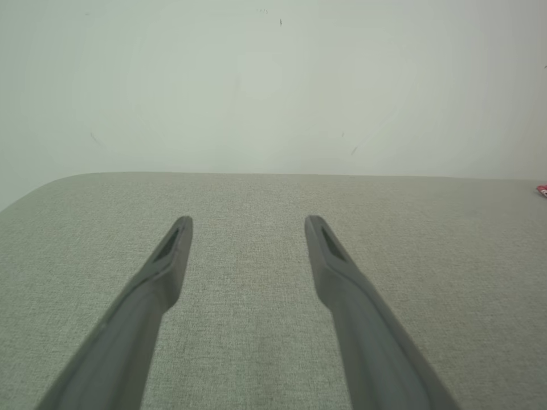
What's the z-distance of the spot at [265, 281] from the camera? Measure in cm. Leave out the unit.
25.0
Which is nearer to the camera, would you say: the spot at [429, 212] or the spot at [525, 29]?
spot at [429, 212]
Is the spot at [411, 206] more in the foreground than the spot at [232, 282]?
No
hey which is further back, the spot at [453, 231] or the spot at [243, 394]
spot at [453, 231]
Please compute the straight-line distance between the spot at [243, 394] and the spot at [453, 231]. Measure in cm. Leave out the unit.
30.8
